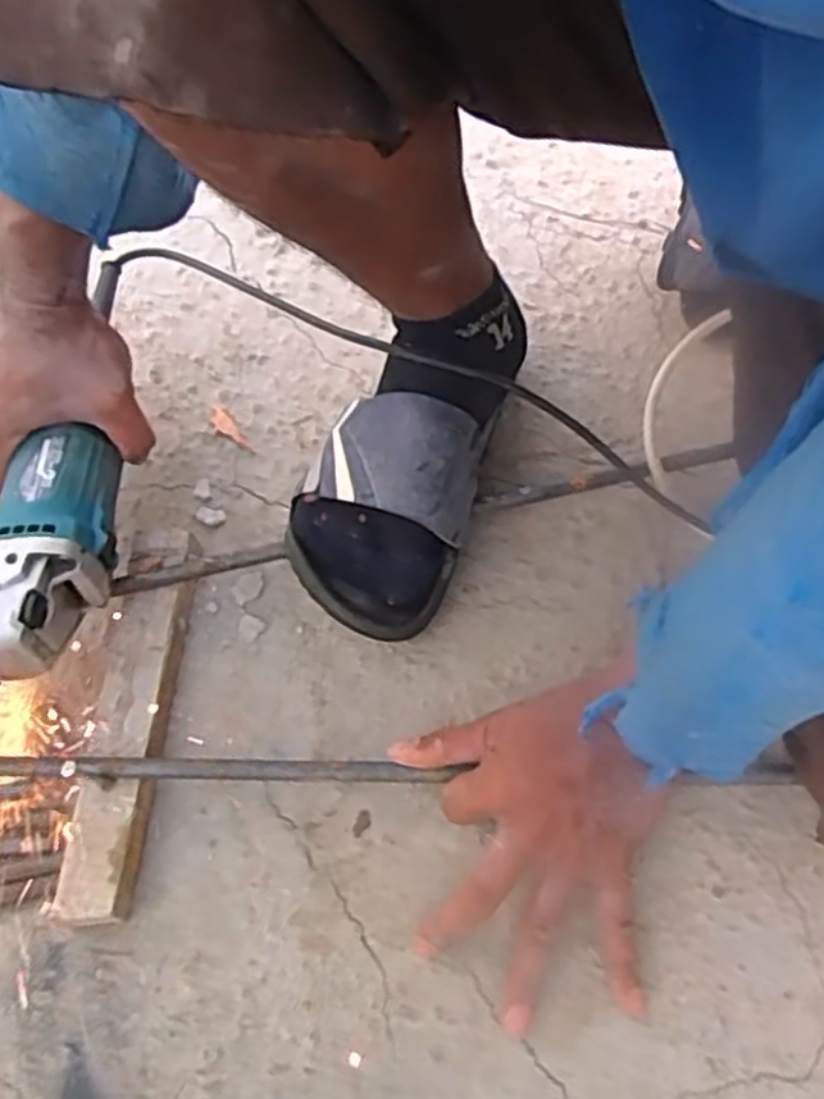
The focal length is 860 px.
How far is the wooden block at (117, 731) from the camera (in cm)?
52.2
